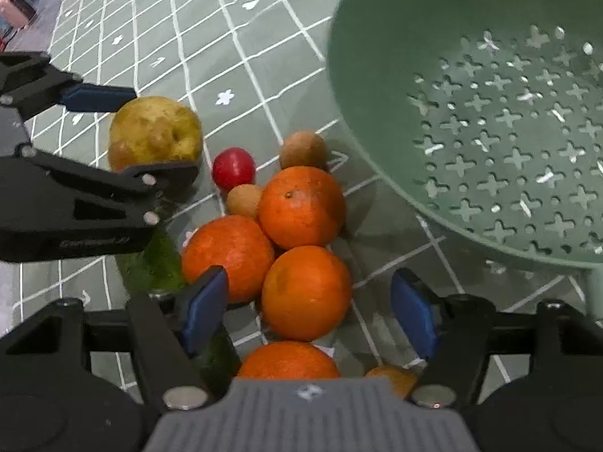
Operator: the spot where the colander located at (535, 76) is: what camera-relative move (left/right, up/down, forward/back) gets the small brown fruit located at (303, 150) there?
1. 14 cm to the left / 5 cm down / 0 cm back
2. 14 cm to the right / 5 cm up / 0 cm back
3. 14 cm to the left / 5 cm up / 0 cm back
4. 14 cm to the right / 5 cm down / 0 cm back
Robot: 2
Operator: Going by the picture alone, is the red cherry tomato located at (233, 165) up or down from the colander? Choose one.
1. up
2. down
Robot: 2
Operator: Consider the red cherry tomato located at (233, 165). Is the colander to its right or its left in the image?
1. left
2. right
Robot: 2
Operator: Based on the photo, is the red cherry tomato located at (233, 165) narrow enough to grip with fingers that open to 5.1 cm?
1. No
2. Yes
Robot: 2
